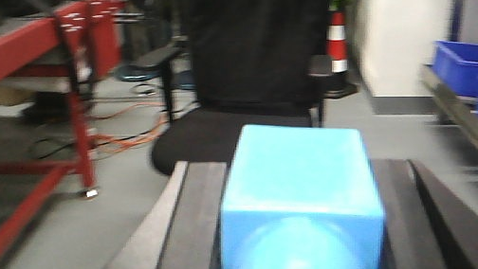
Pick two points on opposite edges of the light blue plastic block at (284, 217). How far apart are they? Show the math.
True size ≈ 2.8 cm
Opposite edges: (221, 217), (383, 217)
Size in the image = 383 - 221 = 162 px
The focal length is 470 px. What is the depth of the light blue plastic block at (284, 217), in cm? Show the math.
Distance from the camera = focal length · true size / size in the image = 470 · 2.8 / 162 = 8.1 cm
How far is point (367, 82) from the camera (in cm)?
272.5
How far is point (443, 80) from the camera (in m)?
2.129
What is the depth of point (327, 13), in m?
1.737
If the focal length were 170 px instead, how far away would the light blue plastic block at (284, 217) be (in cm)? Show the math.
Distance from the camera = focal length · true size / size in the image = 170 · 2.8 / 162 = 2.9 cm
